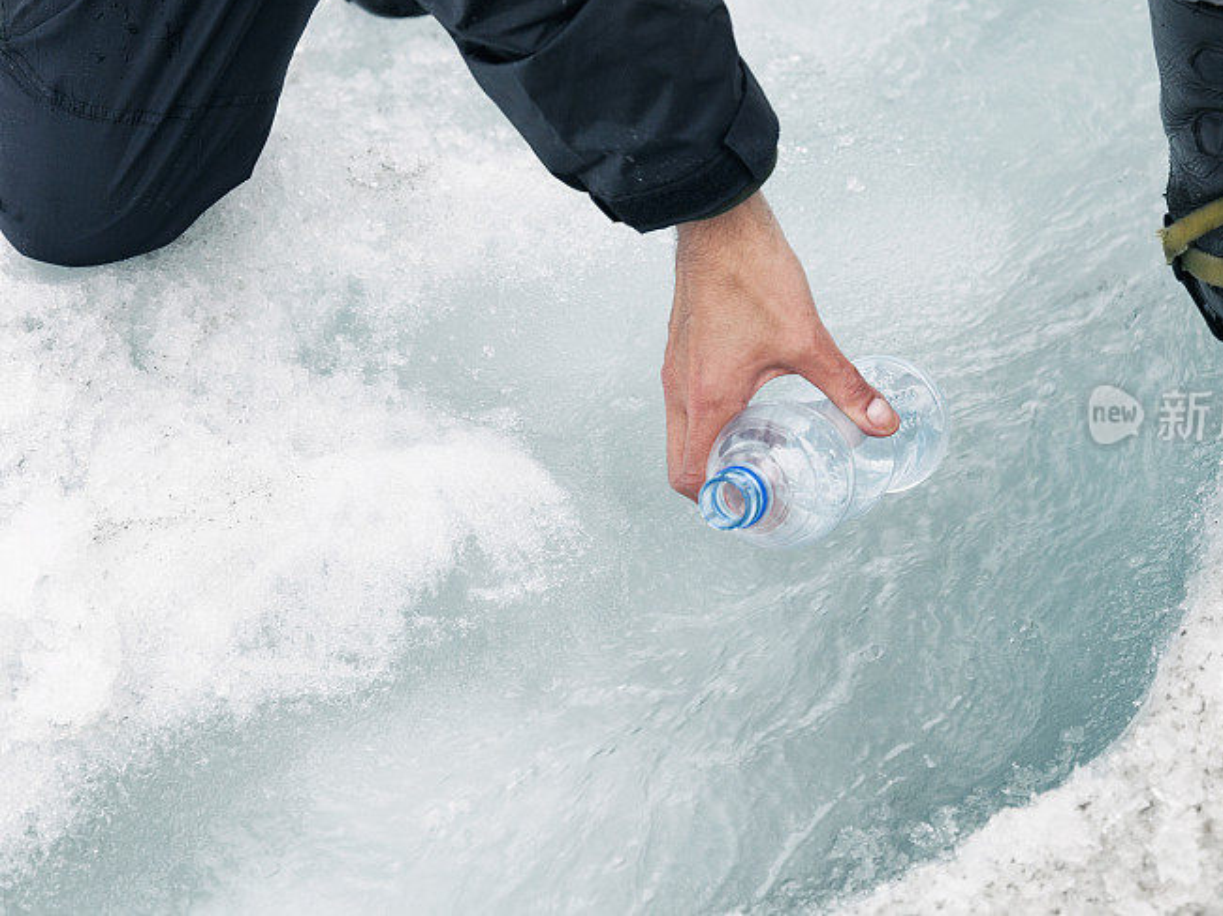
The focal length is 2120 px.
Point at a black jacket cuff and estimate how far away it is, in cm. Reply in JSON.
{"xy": [712, 175], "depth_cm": 105.8}
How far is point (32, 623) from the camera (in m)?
1.20
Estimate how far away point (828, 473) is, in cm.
118.9
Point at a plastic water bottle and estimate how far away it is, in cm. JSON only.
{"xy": [821, 459], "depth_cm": 118.3}
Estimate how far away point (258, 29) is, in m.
1.37
